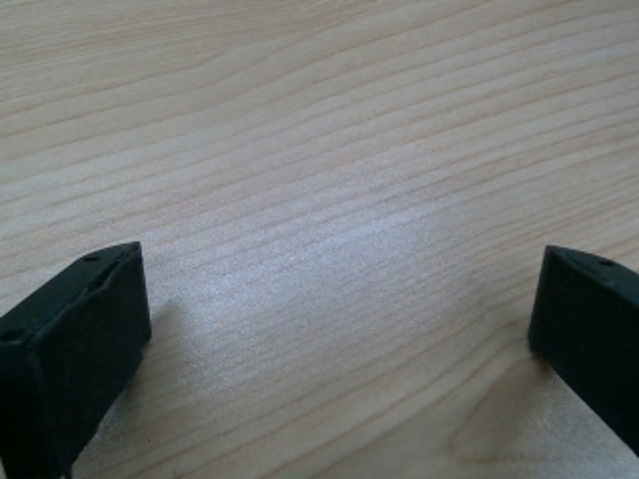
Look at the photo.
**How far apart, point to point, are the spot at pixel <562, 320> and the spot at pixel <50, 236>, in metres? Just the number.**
0.118

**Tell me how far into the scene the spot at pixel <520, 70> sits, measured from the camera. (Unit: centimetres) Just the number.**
14.3

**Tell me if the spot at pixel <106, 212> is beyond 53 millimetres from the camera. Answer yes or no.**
Yes.

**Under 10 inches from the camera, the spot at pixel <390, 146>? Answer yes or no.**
Yes.

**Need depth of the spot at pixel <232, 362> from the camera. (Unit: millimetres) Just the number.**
96

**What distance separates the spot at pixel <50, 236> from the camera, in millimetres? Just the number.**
107

